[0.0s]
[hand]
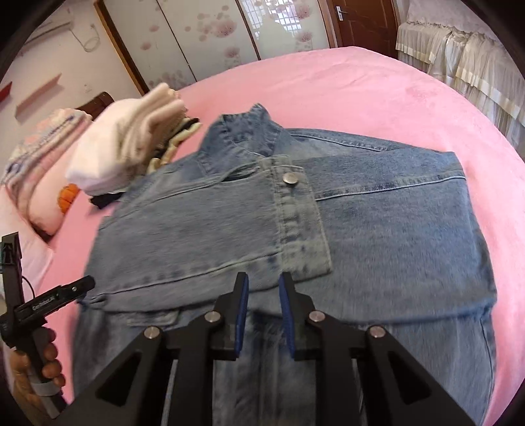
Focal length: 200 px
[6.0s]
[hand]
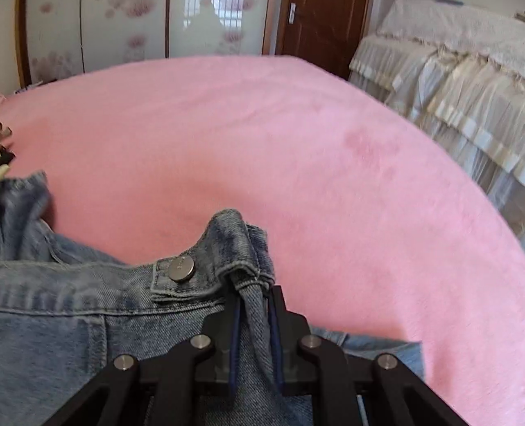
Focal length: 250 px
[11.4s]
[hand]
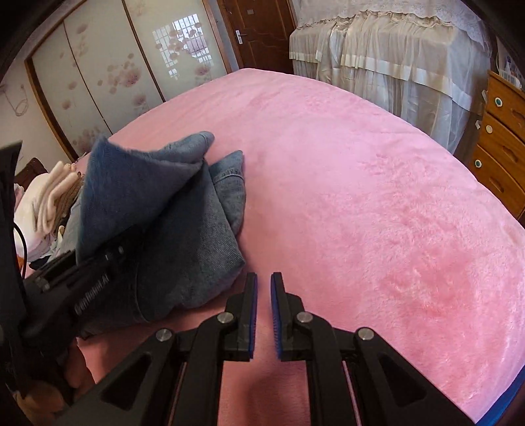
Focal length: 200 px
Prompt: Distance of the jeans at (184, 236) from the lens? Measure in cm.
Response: 16

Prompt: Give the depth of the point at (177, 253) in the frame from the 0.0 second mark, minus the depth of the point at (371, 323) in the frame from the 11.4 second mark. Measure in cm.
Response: 10

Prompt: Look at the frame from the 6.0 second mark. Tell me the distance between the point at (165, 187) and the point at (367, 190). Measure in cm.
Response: 20

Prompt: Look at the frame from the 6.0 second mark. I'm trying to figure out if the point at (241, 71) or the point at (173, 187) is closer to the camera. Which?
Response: point at (173, 187)

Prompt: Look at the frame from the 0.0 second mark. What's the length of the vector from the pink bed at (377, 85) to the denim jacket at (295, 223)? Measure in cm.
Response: 47

